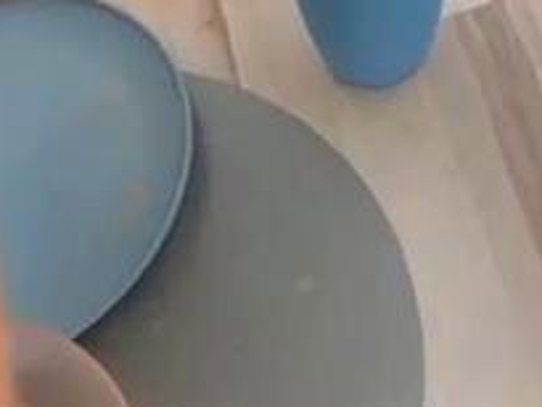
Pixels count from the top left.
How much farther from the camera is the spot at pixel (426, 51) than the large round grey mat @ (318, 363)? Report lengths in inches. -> 2.6 inches
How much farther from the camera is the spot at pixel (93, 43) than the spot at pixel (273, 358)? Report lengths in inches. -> 4.4 inches
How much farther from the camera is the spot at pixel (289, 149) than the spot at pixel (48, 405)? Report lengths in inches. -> 3.5 inches
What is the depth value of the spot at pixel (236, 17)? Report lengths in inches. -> 20.8 inches
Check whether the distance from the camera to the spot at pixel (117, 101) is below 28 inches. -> Yes
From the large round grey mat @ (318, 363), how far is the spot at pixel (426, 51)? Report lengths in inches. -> 6.8 inches
